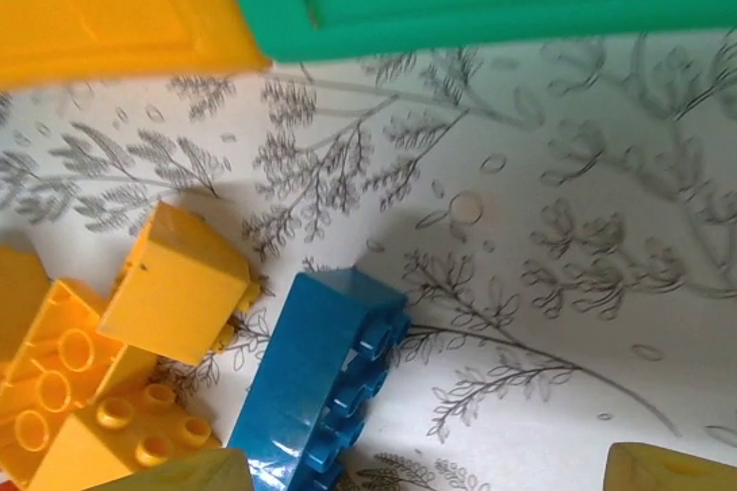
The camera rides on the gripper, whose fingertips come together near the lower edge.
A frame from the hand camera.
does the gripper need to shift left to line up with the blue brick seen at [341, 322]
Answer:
Yes.
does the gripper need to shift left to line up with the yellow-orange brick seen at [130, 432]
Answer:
Yes.
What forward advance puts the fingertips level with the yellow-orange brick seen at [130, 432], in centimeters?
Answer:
Roughly 4.5 centimeters.
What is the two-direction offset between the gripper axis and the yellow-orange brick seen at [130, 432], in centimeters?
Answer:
8.3 centimeters left / 3.2 centimeters down.
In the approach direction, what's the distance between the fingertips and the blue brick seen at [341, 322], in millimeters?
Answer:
Roughly 34 millimeters.
